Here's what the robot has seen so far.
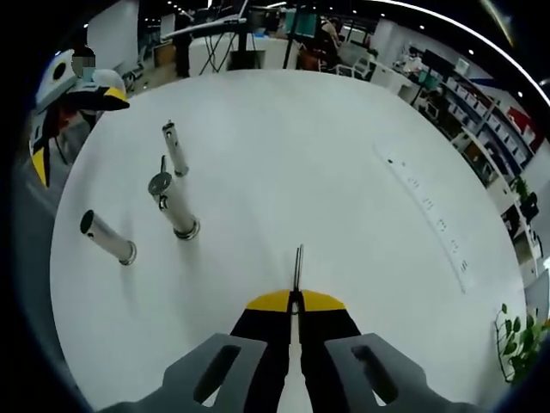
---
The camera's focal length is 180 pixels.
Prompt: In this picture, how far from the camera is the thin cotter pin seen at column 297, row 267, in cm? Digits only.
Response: 15.3

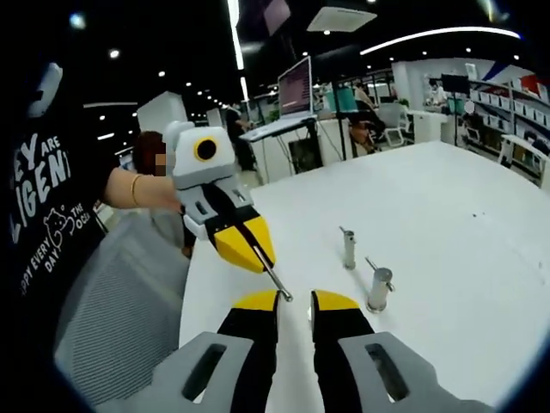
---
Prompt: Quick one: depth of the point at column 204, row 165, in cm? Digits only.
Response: 18.1

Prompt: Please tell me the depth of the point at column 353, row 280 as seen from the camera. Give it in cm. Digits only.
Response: 22.6

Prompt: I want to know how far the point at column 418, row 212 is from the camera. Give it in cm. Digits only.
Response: 30.1

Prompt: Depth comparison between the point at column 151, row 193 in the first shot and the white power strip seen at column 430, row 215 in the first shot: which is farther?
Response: white power strip seen at column 430, row 215 in the first shot

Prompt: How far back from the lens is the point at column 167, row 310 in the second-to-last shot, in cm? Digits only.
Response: 11.1

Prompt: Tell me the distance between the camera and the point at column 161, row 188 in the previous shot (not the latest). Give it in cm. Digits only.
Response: 9.7

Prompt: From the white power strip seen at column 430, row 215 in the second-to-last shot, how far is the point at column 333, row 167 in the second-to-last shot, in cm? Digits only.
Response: 17.6

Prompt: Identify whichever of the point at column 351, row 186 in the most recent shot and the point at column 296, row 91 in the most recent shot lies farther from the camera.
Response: point at column 296, row 91 in the most recent shot

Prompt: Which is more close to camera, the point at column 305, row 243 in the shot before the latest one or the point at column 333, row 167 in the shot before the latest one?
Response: point at column 305, row 243 in the shot before the latest one

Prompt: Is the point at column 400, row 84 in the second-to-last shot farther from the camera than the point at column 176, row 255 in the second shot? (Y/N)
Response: Y

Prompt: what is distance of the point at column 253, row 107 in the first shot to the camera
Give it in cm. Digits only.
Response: 28.9

